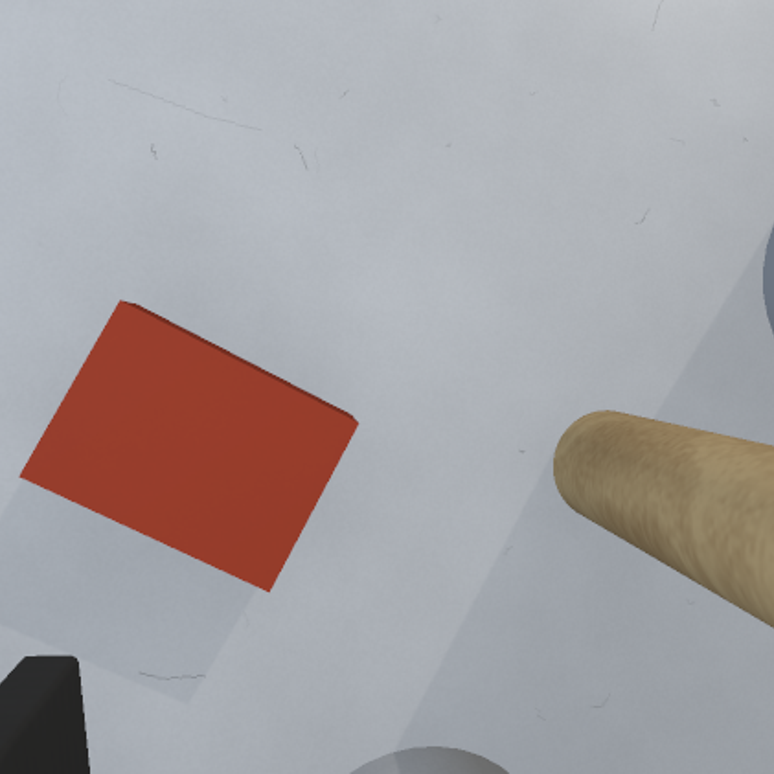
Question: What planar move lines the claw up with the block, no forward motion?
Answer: Left 5.4 centimeters / up 1.8 centimeters

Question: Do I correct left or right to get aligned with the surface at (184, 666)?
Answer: Left

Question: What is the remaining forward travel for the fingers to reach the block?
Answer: Around 5.0 centimeters

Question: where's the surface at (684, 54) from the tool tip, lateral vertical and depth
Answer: Right 4.5 centimeters / up 9.3 centimeters / forward 10.2 centimeters

